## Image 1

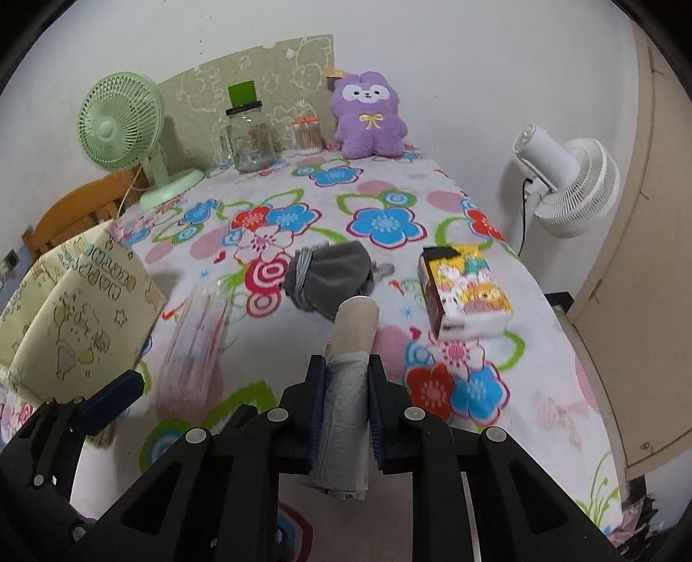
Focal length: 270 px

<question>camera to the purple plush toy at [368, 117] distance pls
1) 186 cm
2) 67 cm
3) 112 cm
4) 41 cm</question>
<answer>4)</answer>
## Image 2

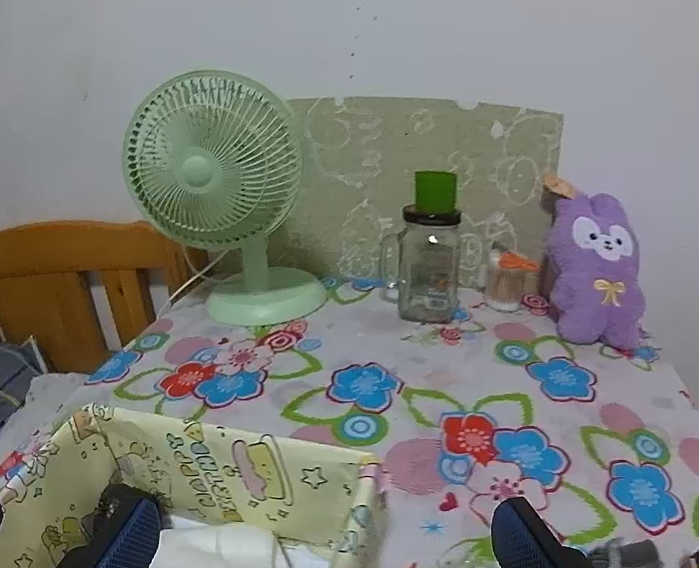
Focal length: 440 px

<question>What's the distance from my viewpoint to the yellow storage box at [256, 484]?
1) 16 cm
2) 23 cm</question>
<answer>2)</answer>
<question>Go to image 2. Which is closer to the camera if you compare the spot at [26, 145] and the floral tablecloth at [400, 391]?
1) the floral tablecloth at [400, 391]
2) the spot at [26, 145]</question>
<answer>1)</answer>
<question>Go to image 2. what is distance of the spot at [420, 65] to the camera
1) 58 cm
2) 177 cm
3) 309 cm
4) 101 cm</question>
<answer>1)</answer>
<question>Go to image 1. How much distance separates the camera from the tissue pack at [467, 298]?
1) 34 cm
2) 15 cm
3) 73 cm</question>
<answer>2)</answer>
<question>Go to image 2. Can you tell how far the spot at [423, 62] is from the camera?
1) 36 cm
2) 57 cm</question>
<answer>2)</answer>
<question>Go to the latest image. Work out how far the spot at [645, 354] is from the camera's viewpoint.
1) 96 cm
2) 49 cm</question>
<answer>2)</answer>
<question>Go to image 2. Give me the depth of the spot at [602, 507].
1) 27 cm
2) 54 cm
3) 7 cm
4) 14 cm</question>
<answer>1)</answer>
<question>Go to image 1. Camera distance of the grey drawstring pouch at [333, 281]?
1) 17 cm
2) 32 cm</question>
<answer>1)</answer>
